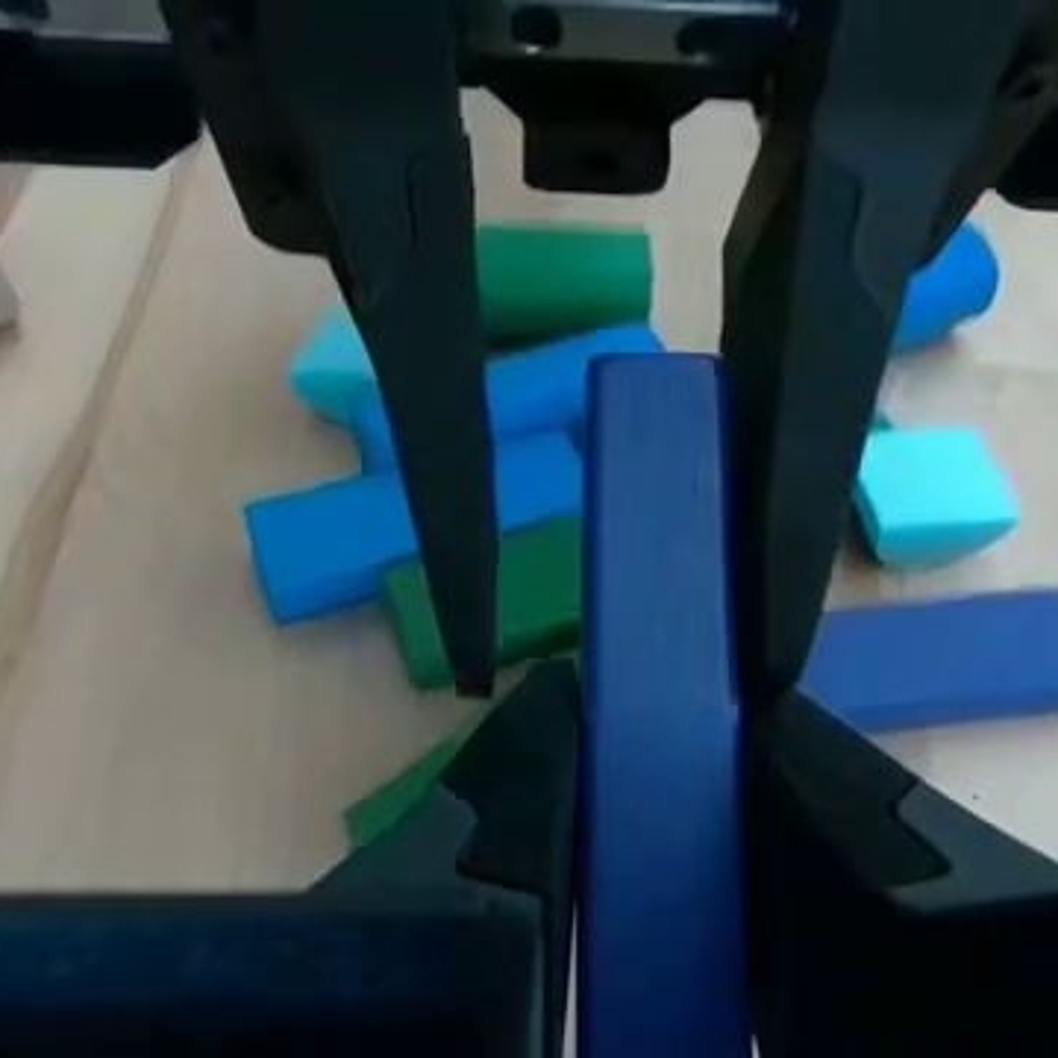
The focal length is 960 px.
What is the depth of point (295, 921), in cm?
3.5
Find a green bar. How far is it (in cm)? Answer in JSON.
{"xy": [539, 553], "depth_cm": 20.4}
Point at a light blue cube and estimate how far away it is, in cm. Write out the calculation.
Position in the image: (938, 504)
Edges: (915, 430), (953, 559)
Span in the image = √((953 − 915)² + (559 − 430)²) = 134 px
Physical span ≈ 3.2 cm
Depth = focal length × physical span / span in the image = 960 × 3.2 / 134 = 22.9 cm
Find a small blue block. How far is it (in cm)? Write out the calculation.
Position in the image: (971, 659)
Edges: (945, 601), (958, 721)
Span in the image = √((958 − 945)² + (721 − 601)²) = 121 px
Physical span ≈ 2.6 cm
Depth = focal length × physical span / span in the image = 960 × 2.6 / 121 = 20.6 cm
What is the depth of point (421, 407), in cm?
8.9
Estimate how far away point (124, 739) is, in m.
0.18
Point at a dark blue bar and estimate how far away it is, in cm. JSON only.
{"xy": [662, 936], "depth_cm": 8.1}
